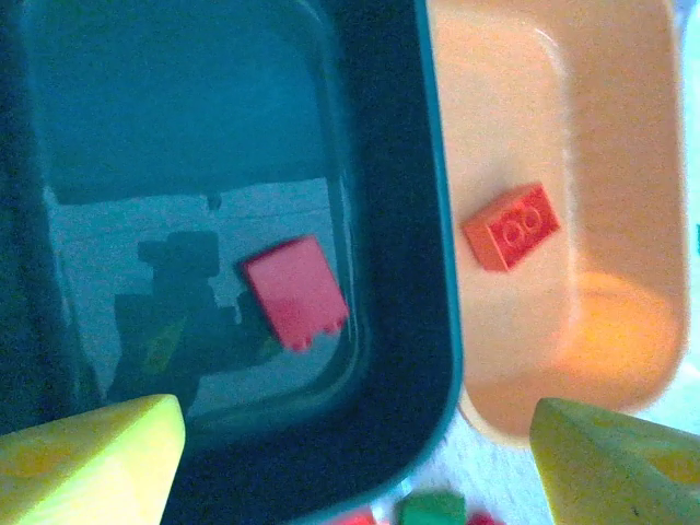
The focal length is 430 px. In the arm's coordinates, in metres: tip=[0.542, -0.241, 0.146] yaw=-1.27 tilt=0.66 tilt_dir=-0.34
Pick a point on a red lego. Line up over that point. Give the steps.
Red lego: pixel (292, 279)
Where the gripper would land: (251, 343)
Offset right in the picture ≈ 0.010 m
Offset up in the picture ≈ 0.030 m
Picture right, in the arm's axes = (cos(yaw), sin(yaw)) = (cos(-1.27), sin(-1.27)) = (0.296, -0.955)
Picture up, in the arm's axes = (-sin(yaw), cos(yaw)) = (0.955, 0.296)
Move = offset right × picture right + offset up × picture up = 0.010 × (0.296, -0.955) + 0.030 × (0.955, 0.296) = (0.032, -0.001) m
Goal = tip + move = (0.542, -0.241) + (0.032, -0.001) = (0.574, -0.242) m
Length of the move = √(0.032² + (-0.001)²) = 0.032 m
Already lined up (within 0.02 m)? 0.032 ≥ 0.02, so no
